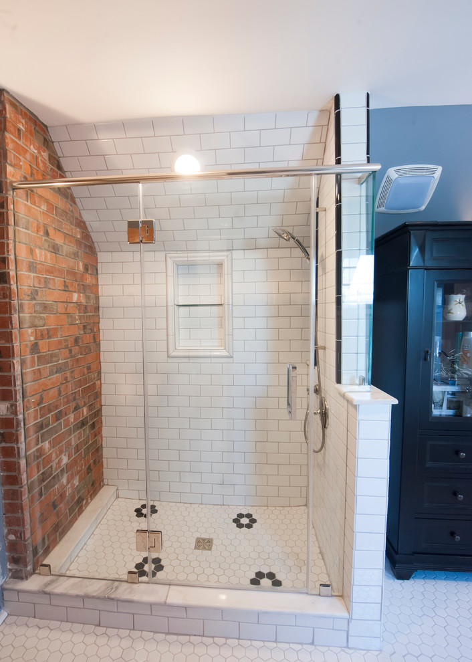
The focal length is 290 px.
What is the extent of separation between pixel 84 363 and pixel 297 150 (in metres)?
1.78

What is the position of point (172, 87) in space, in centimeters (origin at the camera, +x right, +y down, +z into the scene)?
(-29, -111, 133)

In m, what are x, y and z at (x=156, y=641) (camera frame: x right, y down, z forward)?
(-0.34, 1.35, 1.27)

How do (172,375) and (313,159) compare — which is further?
(172,375)

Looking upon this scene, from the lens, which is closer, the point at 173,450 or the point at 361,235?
the point at 361,235

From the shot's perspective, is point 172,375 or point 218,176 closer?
point 218,176

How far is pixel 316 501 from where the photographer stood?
154 cm

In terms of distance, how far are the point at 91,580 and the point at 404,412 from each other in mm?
1714

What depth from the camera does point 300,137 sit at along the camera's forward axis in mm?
1539

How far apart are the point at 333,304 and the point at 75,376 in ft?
5.06

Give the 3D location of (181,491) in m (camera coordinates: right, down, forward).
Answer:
(-0.36, 1.07, 1.95)

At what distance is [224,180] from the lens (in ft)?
5.34

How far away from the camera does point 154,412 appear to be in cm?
194

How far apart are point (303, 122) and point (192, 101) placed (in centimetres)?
56

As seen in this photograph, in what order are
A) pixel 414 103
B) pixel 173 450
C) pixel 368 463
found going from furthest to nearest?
1. pixel 173 450
2. pixel 414 103
3. pixel 368 463

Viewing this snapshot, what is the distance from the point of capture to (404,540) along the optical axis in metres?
1.49

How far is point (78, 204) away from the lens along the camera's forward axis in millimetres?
1801

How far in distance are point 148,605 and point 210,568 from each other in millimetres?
327

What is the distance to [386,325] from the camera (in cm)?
162

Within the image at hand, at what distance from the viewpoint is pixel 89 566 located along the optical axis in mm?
1496

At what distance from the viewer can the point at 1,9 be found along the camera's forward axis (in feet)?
3.21

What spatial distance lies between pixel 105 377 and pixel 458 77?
254 centimetres

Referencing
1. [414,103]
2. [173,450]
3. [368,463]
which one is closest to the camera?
[368,463]
